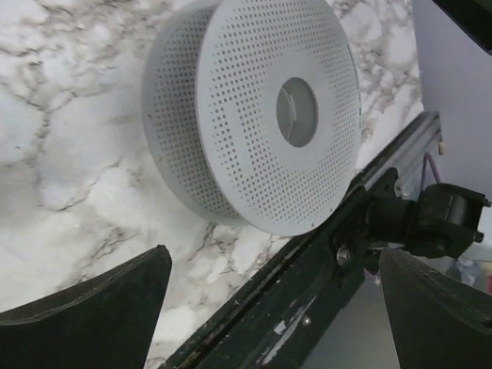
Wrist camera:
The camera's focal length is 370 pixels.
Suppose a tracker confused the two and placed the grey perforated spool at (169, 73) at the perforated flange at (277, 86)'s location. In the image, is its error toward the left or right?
right
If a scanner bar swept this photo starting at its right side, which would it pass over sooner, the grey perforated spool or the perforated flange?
the perforated flange
